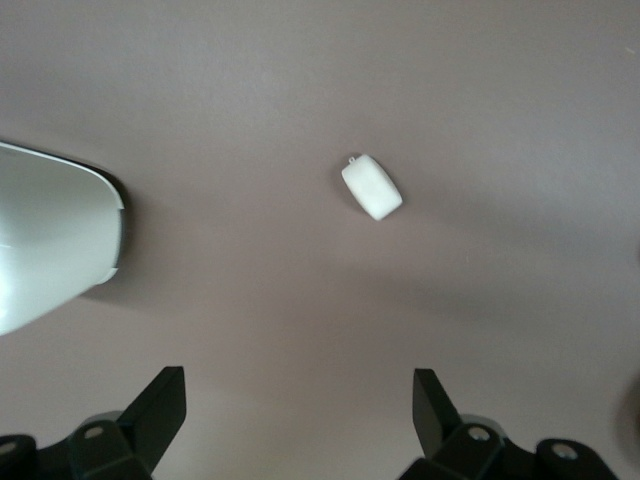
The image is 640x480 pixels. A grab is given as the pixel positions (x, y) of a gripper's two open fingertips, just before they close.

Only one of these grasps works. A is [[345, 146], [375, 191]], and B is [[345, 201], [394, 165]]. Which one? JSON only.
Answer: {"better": "B", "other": "finger_hits_object"}

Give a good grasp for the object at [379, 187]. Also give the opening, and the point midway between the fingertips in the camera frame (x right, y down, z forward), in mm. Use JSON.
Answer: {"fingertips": [[347, 203], [395, 168]], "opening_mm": 60, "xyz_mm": [49, -60, 401]}

